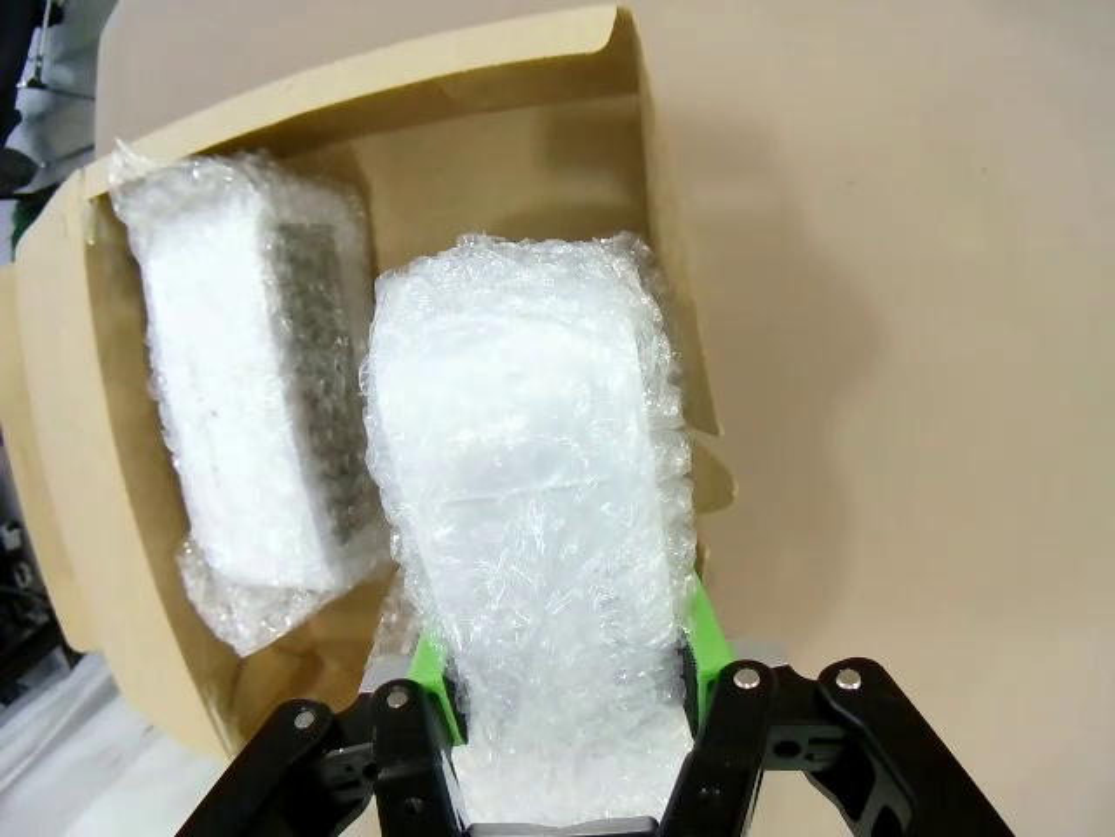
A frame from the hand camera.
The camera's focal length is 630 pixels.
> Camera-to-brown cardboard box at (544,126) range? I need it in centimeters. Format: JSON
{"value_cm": 21.3}
